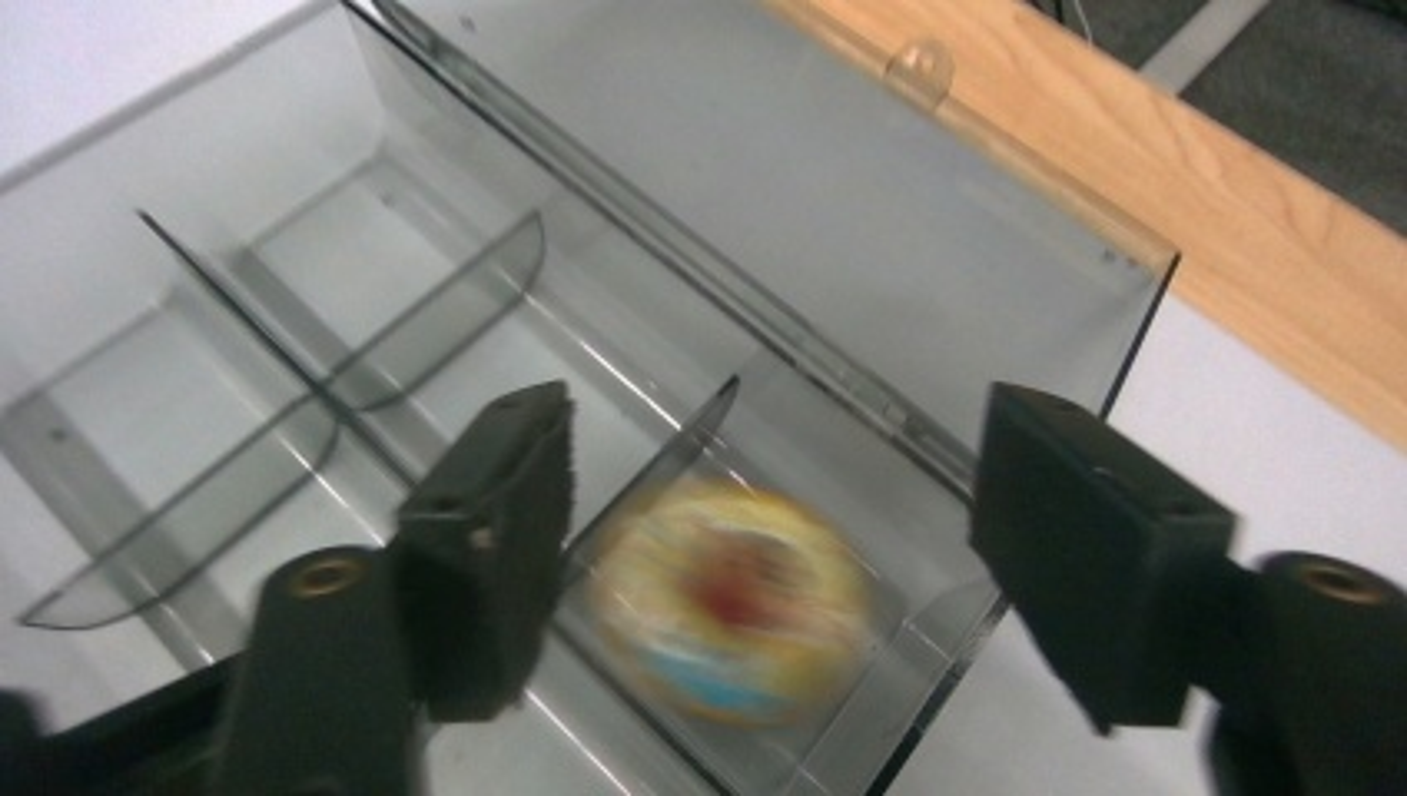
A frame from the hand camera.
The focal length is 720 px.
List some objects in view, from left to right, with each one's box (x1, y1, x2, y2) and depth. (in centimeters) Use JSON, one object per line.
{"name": "clear plastic organizer box", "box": [0, 3, 1165, 793], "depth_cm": 17.1}
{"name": "round yellow object", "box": [591, 484, 869, 723], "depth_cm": 14.7}

